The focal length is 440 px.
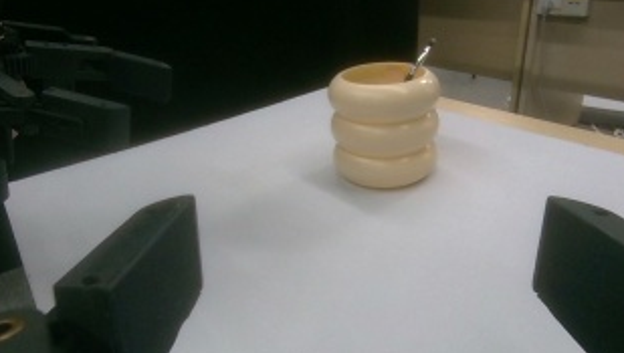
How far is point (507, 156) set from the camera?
456mm

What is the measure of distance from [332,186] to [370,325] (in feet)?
0.591

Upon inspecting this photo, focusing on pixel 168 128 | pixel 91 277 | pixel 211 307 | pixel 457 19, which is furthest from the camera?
pixel 457 19

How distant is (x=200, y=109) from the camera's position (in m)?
0.704

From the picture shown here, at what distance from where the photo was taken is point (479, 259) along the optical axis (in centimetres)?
31.5

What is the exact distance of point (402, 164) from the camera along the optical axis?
0.402m

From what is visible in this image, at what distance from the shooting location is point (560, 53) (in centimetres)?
162.7

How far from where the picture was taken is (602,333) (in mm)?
83

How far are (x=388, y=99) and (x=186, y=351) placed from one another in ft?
0.807

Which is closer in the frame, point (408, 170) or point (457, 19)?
point (408, 170)

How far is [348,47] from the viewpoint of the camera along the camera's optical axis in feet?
2.976

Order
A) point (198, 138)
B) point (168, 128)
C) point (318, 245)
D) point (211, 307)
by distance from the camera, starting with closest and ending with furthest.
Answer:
point (211, 307)
point (318, 245)
point (198, 138)
point (168, 128)

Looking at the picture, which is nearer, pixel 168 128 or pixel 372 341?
pixel 372 341

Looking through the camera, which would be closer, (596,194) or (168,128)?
(596,194)

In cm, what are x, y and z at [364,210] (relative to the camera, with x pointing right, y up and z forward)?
(4.7, -3.0, 38.6)

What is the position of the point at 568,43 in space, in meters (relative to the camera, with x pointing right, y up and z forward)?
(0.948, 0.492, 1.592)

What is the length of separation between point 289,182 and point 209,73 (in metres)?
0.344

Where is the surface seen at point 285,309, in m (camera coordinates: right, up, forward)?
(-0.017, -0.089, 0.290)

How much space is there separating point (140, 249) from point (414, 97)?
328mm

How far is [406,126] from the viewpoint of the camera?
38.6cm

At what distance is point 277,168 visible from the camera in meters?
0.474

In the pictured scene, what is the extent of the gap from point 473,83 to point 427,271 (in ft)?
5.906
